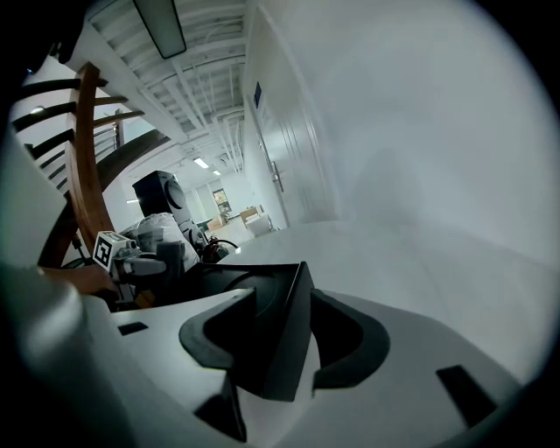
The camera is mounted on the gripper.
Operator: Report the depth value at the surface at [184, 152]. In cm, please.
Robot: The surface at [184, 152] sits about 275.2cm away.
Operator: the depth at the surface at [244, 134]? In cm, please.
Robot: Depth: 251.0cm.
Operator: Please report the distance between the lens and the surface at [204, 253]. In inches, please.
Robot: Approximately 63.8in.
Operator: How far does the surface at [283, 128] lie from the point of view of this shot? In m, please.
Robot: Its depth is about 0.801m.
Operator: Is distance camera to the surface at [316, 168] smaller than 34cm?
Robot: nope
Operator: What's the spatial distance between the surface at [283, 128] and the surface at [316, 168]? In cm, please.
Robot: It comes to 43.3cm.
